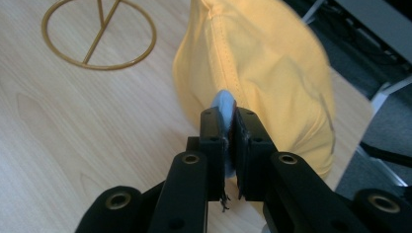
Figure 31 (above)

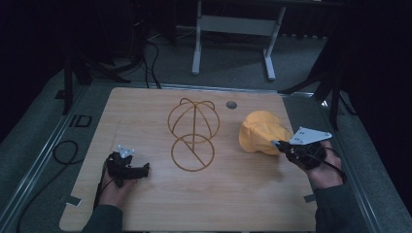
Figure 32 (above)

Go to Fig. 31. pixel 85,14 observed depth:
13 inches.
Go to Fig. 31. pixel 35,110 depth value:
10 inches.
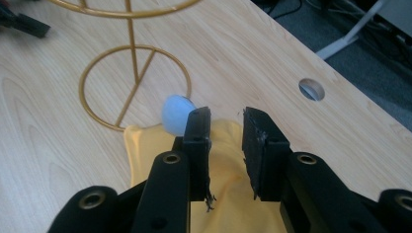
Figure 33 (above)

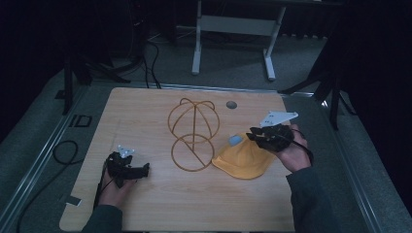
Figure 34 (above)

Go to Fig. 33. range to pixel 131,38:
10 inches.
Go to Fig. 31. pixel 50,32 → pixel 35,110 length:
5 inches.
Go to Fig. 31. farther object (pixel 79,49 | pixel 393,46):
Pixel 393,46.
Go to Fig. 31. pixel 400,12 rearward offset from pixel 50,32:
35 inches.
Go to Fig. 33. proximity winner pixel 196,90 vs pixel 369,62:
Pixel 196,90.
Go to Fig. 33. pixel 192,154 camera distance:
3 inches.
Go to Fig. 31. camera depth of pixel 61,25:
12 inches.
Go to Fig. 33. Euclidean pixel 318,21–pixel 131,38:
69 inches.
